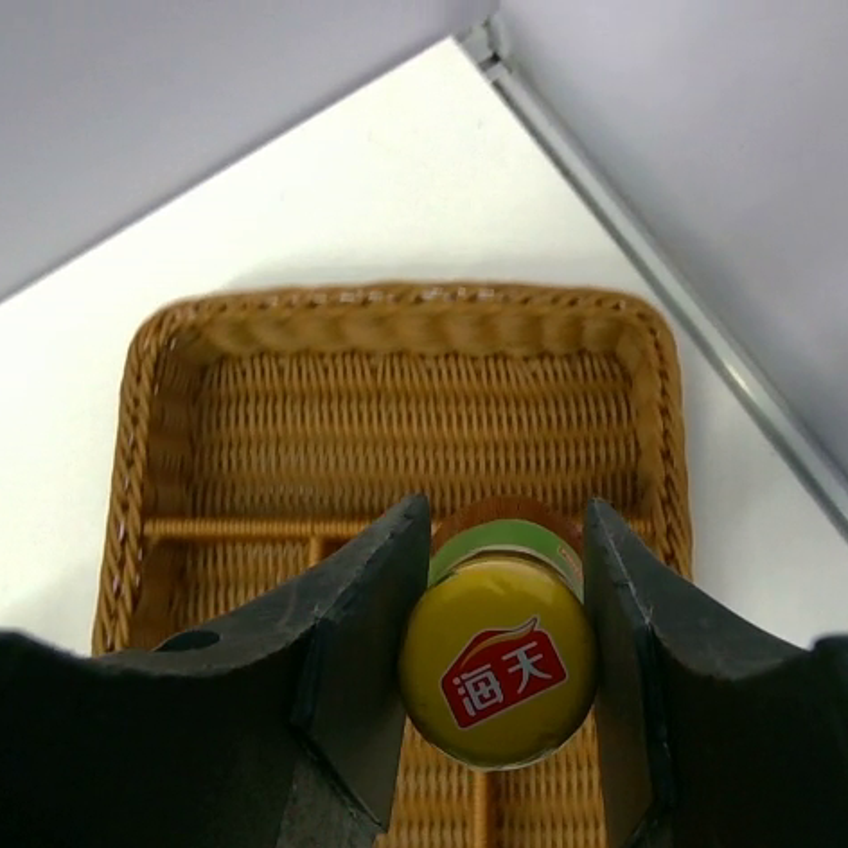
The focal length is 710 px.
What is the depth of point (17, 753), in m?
0.036
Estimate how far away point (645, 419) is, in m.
0.389
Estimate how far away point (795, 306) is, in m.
0.398
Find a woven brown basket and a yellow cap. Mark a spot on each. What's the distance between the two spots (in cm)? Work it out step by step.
Woven brown basket: pixel (290, 412), depth ≈ 42.0 cm
Yellow cap: pixel (498, 656), depth ≈ 11.1 cm
Gap in the image plane ≈ 14.5 cm
Depth gap = 42.0 − 11.1 = 30.9 cm
Distance = √(gap in the image plane² + depth gap²) = √(14.5² + 30.9²) = 34.1 cm
